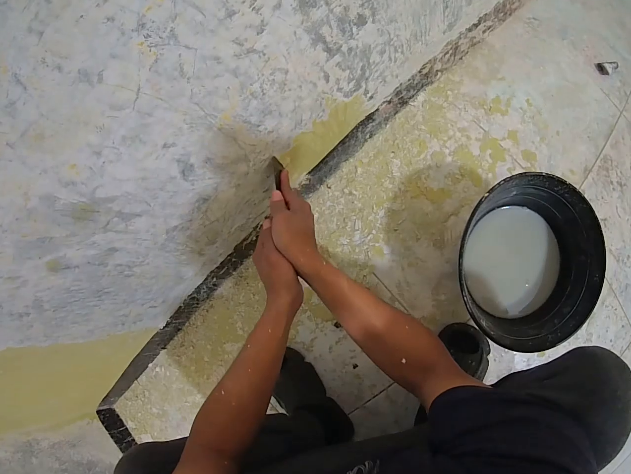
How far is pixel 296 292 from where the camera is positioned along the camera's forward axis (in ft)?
1.350

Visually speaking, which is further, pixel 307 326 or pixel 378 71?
pixel 307 326

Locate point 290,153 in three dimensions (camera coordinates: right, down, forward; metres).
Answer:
(-0.040, -0.134, 0.476)

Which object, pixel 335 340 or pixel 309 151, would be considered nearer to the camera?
pixel 309 151

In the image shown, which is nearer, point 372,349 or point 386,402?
point 372,349

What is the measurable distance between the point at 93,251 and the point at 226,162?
217 mm

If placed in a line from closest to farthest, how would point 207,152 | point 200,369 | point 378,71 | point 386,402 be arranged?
point 207,152, point 378,71, point 386,402, point 200,369

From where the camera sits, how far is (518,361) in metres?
0.497

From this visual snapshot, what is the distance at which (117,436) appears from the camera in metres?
0.777

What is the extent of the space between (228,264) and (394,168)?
0.414m

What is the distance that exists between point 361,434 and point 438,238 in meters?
0.467

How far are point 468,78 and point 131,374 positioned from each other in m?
1.254

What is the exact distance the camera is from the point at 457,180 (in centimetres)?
57.3

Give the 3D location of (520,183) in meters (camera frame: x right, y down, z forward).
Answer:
(0.285, -0.075, 0.347)

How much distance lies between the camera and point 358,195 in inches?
24.96

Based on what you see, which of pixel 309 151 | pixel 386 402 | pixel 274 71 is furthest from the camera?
pixel 386 402

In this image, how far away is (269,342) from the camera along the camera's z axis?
0.377 m

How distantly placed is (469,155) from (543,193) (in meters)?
0.235

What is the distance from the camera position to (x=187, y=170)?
0.344 metres

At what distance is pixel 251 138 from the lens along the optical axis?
38.3 cm

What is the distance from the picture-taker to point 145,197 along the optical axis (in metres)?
0.324

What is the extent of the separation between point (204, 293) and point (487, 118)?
2.504 ft

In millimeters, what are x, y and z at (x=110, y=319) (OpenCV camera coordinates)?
(-389, 157, 468)
